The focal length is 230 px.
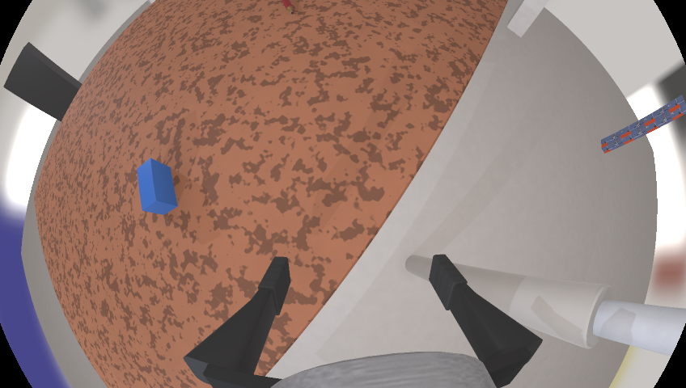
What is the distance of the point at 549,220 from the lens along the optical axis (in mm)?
1056

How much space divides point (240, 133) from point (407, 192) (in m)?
0.999

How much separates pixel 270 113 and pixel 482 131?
136.9 centimetres

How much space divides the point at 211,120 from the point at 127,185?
0.135 meters

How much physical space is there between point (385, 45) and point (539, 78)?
7.131 ft

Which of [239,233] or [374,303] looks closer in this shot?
[239,233]

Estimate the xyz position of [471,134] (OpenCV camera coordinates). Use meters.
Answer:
(0.751, -0.348, 1.160)

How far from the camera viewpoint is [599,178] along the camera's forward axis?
111.3cm

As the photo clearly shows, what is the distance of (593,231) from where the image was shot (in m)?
1.027

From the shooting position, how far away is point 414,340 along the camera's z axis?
3.117ft

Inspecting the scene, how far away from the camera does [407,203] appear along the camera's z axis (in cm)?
108.6

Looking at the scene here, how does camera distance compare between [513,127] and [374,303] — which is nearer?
[374,303]

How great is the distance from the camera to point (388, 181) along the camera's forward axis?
0.177 meters

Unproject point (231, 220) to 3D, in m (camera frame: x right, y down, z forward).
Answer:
(-0.092, 0.022, 0.172)

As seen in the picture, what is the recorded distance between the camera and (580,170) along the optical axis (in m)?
1.125

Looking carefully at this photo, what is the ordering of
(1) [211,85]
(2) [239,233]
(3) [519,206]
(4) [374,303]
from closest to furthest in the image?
(2) [239,233] < (1) [211,85] < (4) [374,303] < (3) [519,206]

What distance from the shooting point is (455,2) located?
0.232 metres
